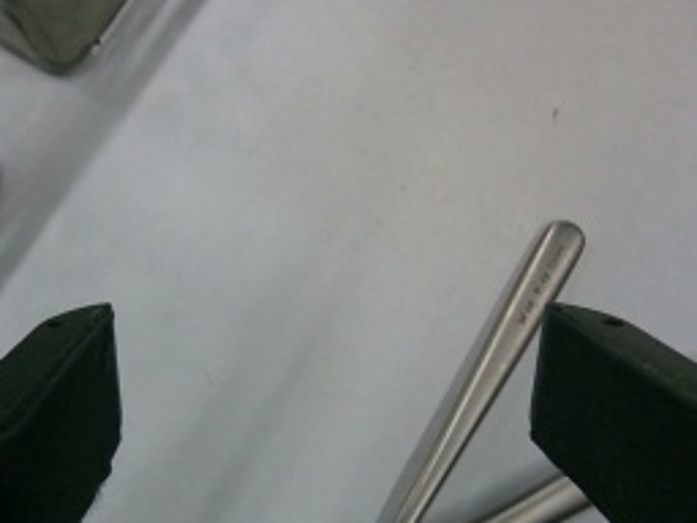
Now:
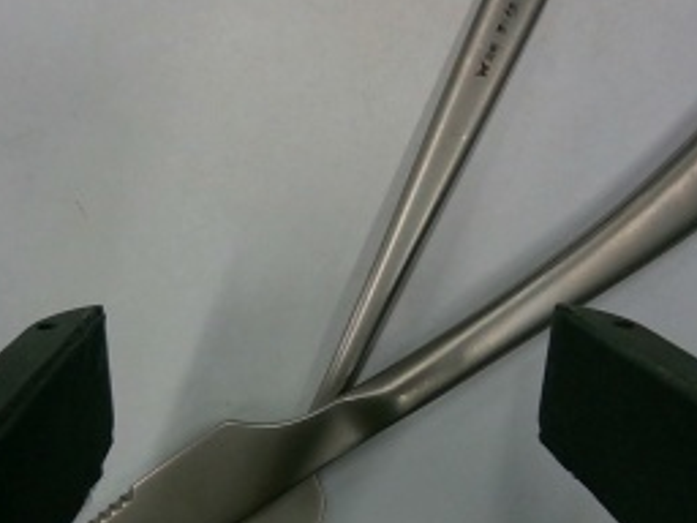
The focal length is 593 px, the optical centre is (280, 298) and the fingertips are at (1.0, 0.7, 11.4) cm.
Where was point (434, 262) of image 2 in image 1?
[476, 456]
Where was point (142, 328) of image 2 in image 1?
[241, 478]
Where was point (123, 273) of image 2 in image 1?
[234, 432]
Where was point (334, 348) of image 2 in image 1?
[394, 514]
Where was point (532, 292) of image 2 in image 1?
[545, 496]
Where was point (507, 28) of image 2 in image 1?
[541, 290]
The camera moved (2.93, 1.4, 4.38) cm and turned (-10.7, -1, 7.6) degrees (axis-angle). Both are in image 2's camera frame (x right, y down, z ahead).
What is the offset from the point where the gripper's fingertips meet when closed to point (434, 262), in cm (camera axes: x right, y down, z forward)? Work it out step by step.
In image 1: (476, 456)
Lens distortion: small
Corrected for the turn = (476, 456) rotated by (10.7, 1, -7.6) degrees = (494, 316)
Parallax in x = 494 - 434 = 60 px
Pixels from centre = 494 - 280 = 214 px
Depth = (focal length * move right - pixels from centre * move ahead) / parallax = (593 * 2.93 - 214 * 4.38) / 60 = (1737.49 - 937.32) / 60 = 800.17 / 60 = 13.3 cm
Right of the camera = (x - centre x) * depth / focal length = (434 - 280) * 13.3 / 593 = 3.5 cm
Down from the camera = (y - centre y) * depth / focal length = (262 - 298) * 13.3 / 593 = -0.8 cm
From the fingertips = (right, down, depth) - fingertips = (3.5, -0.8, 13.3) - (1.0, 0.7, 11.4) = (2.5, -1.5, 1.9) cm
Would closing now pinch that exact spot? no
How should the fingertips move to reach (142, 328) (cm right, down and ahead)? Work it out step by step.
In image 1: (241, 478)
Lens distortion: small
Corrected for the turn = (241, 478) rotated by (10.7, 1, -7.6) degrees = (269, 365)
Parallax in x = 269 - 142 = 127 px
Pixels from centre = 269 - 280 = -11 px
Depth = (focal length * move right - pixels from centre * move ahead) / parallax = (593 * 2.93 - (-11) * 4.38) / 127 = (1737.49 - (-48.18)) / 127 = 1785.67 / 127 = 14.1 cm
Right of the camera = (x - centre x) * depth / focal length = (142 - 280) * 14.1 / 593 = -3.3 cm
Down from the camera = (y - centre y) * depth / focal length = (328 - 298) * 14.1 / 593 = 0.7 cm
From the fingertips = (right, down, depth) - fingertips = (-3.3, 0.7, 14.1) - (1.0, 0.7, 11.4) = (-4.3, 0.0, 2.7) cm
Would closing now pinch that exact spot? no
